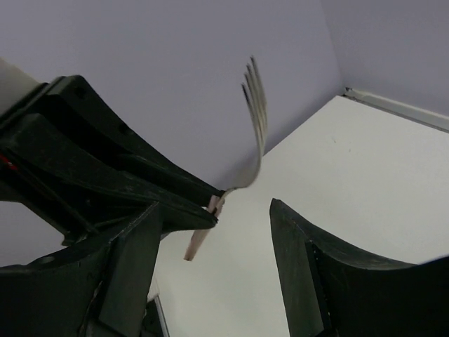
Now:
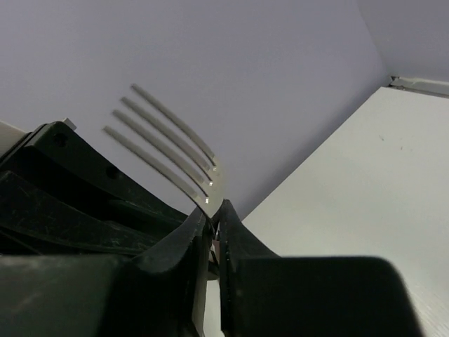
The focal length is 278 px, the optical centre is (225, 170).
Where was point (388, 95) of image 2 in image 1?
[342, 104]
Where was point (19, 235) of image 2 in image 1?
moved
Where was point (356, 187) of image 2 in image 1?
[310, 181]
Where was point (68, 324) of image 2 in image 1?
on the gripper
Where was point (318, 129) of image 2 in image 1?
[280, 126]
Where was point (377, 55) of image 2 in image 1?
[337, 67]
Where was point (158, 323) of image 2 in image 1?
on the gripper
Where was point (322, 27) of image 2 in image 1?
[294, 33]
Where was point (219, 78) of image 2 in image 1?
[197, 67]
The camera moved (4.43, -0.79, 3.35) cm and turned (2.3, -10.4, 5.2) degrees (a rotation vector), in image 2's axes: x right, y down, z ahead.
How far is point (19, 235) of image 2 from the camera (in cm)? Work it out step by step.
Same point in image 1: it moved, so can't triangulate
Depth by eye ~ 13.2 cm
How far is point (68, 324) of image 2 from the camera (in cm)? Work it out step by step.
Same point in image 1: it moves with the camera, so can't triangulate
Depth by eye ~ 2.9 cm
